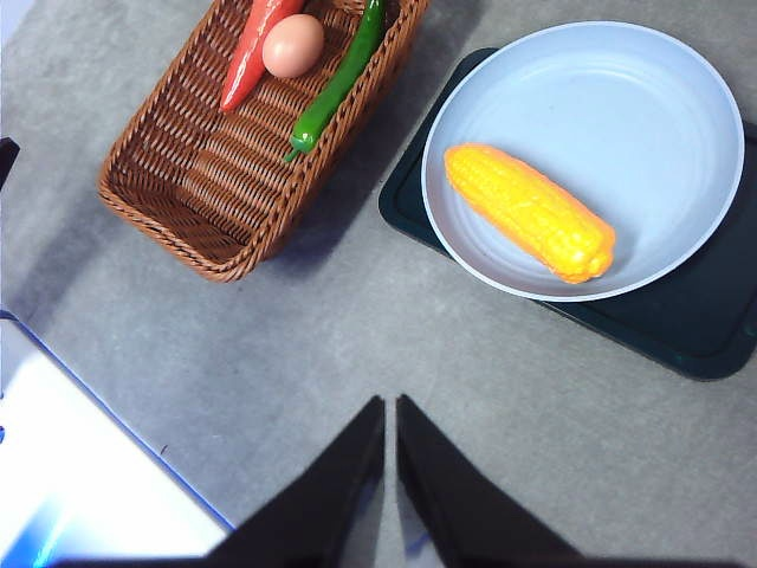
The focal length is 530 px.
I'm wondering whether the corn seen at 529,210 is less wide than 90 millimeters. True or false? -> true
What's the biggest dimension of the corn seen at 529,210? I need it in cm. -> 13.6 centimeters
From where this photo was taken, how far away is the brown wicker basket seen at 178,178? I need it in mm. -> 494 millimeters
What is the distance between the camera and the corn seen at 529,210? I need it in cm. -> 33.1 centimeters
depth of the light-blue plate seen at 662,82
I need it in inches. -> 14.1 inches
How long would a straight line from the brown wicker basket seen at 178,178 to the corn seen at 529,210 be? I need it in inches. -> 13.0 inches
